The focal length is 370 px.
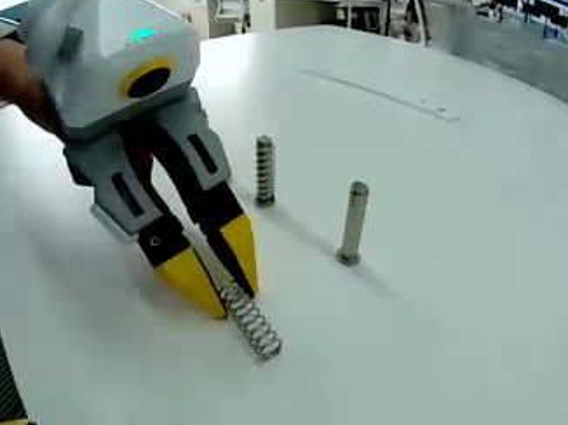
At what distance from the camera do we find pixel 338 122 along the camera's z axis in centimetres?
45.4

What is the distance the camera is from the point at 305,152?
384 mm

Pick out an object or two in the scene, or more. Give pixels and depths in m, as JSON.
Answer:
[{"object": "bare pin", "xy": [356, 223], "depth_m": 0.236}, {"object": "sprung pin", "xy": [265, 169], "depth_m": 0.287}, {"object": "spring", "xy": [251, 314], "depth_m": 0.201}]

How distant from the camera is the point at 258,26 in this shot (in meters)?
3.803

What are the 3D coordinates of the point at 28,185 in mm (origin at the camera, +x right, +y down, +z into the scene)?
(-279, -38, 338)

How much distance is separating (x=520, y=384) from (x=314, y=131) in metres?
0.337

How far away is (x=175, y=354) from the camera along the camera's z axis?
0.620 ft

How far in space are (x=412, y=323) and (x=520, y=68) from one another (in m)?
0.990

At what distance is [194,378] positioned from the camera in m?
0.177

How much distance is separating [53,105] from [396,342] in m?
0.236

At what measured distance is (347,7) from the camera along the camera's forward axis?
3.645 meters

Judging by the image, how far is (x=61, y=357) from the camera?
0.178m

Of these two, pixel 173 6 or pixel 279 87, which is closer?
pixel 279 87

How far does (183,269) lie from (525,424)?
219 millimetres

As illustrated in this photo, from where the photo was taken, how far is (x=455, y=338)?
0.202m

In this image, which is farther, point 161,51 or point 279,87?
point 279,87

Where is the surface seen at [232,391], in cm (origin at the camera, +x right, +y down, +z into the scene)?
(-2.5, 9.2, 17.3)

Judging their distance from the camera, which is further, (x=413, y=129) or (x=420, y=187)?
(x=413, y=129)
